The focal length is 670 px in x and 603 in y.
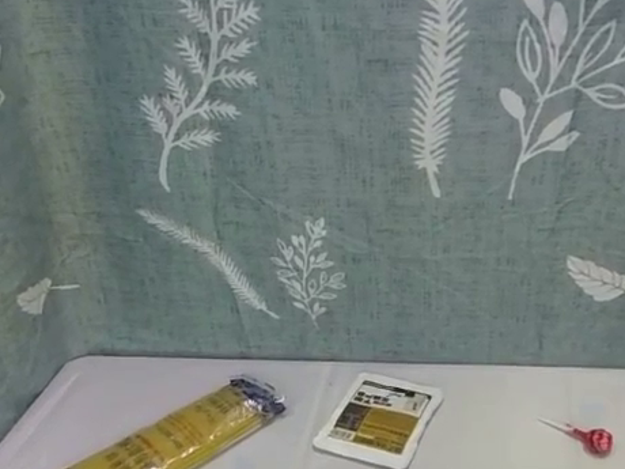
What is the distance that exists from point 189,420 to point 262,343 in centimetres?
13.5

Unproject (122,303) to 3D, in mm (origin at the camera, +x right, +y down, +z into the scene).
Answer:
(-210, 87, 781)

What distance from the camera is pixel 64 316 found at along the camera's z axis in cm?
76.9

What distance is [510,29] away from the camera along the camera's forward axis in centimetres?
53.3

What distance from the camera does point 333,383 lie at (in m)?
0.729

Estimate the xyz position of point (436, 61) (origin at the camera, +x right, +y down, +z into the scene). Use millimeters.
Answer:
(104, -160, 554)

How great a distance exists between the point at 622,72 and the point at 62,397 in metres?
0.667

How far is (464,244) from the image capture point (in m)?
0.649

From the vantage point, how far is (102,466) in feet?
2.053

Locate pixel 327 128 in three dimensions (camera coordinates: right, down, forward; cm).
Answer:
(1.5, -10.4, 60.3)

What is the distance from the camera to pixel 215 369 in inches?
30.69

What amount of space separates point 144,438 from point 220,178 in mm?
282

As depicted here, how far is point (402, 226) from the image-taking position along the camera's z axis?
25.47 inches

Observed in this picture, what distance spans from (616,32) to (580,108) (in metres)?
0.072

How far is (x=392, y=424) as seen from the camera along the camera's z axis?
655 millimetres

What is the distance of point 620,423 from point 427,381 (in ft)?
0.663

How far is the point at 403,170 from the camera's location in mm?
616

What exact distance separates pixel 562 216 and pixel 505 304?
12.4 cm
